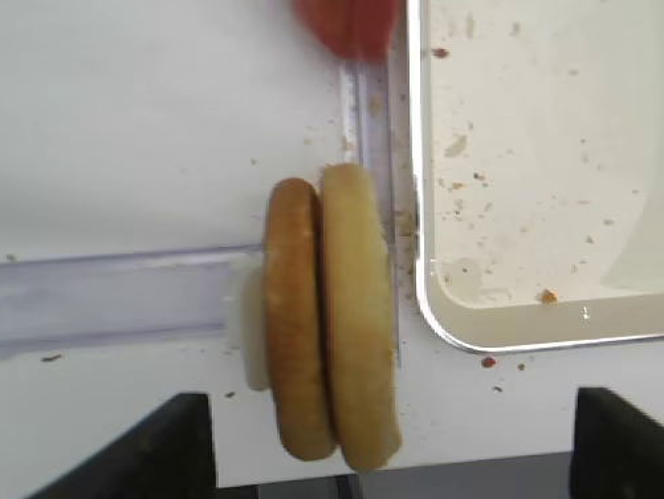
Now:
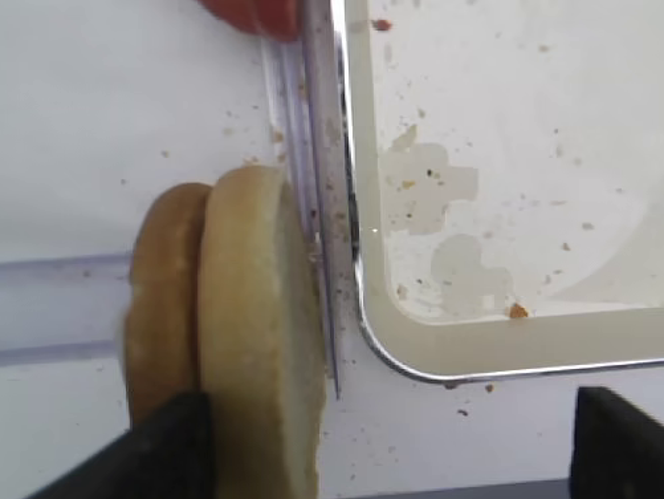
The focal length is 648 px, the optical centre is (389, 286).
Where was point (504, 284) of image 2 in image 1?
[537, 273]
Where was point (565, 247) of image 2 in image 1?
[589, 240]
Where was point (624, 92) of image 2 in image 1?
[637, 109]
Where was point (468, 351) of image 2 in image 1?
[509, 329]
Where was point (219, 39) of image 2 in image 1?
[305, 63]
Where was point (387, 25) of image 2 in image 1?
[445, 53]
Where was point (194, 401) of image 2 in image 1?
on the gripper
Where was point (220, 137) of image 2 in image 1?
[301, 145]
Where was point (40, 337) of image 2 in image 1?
[137, 319]
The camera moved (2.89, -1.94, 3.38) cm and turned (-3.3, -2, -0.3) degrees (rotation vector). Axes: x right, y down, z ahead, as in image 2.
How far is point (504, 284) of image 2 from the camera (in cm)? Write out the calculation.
Same point in image 1: (537, 273)
Lens distortion: small
Without the rotation = (537, 273) rotated by (3.3, 2, 0.3) degrees = (562, 236)
Disparity in x = 562 - 504 = 58 px
Pixels from centre = 562 - 389 = 173 px
Depth = (focal length * move right - pixels from centre * move ahead) / disparity = (648 * 2.89 - 173 * 3.38) / 58 = (1872.72 - 584.74) / 58 = 1287.98 / 58 = 22.2 cm
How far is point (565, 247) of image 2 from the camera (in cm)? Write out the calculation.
Same point in image 1: (589, 240)
Lens distortion: small
Without the rotation = (589, 240) rotated by (3.3, 2, 0.3) degrees = (616, 203)
Disparity in x = 616 - 565 = 51 px
Pixels from centre = 616 - 389 = 227 px
Depth = (focal length * move right - pixels from centre * move ahead) / disparity = (648 * 2.89 - 227 * 3.38) / 51 = (1872.72 - 767.26) / 51 = 1105.46 / 51 = 21.7 cm
